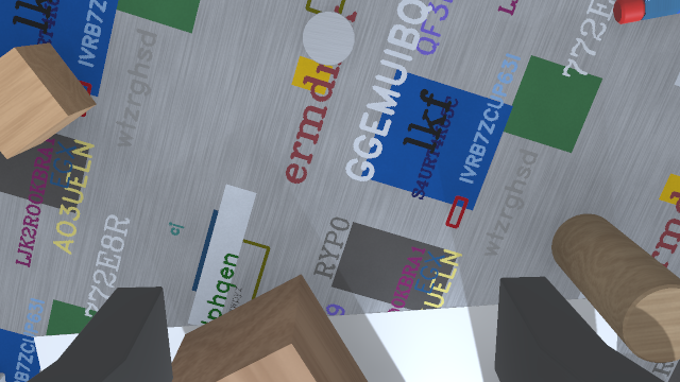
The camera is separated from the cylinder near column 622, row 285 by 9 inches.
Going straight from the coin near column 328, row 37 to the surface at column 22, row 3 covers 5 inches.
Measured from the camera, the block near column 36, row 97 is 9 inches away.
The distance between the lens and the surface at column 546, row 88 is 10 inches.
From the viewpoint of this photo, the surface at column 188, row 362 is 10 inches away.
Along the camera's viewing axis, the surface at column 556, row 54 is 10 inches out.
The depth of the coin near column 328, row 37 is 10 inches.
